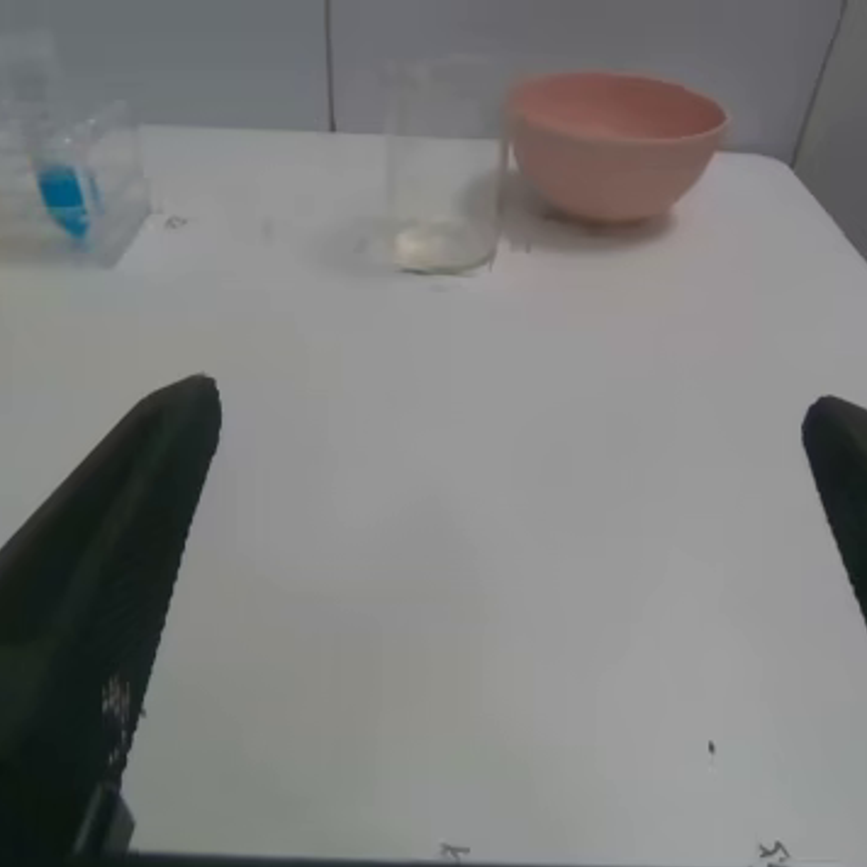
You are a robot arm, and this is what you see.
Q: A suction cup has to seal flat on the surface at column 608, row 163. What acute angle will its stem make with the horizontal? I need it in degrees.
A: 18
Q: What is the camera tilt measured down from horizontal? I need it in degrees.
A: 39
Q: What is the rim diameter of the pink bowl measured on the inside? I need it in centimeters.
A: 14.2
